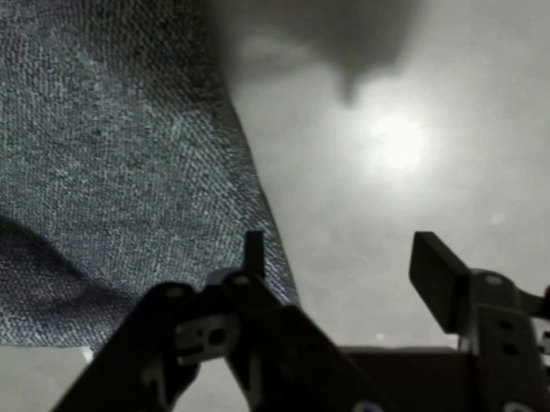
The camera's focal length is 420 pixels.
Question: In this photo, does the towel @ (116, 154) lie less than 500 millimeters from the point the shot was taken from? Reply YES or NO.
Answer: YES.

Question: The towel @ (116, 154) from the spot at pixel (424, 321), distance? Measure in mm.
Answer: 261

Question: Answer this for the image: the spot at pixel (489, 335) closer to the camera than the spot at pixel (378, 48)? Reply YES or NO.
Answer: YES.

Question: So which is further, the spot at pixel (424, 321) or the spot at pixel (188, 39)?
Answer: spot at pixel (424, 321)

Question: Would the spot at pixel (302, 23) be more than 100 millimeters from the camera in this shot? Reply YES or NO.
Answer: YES.

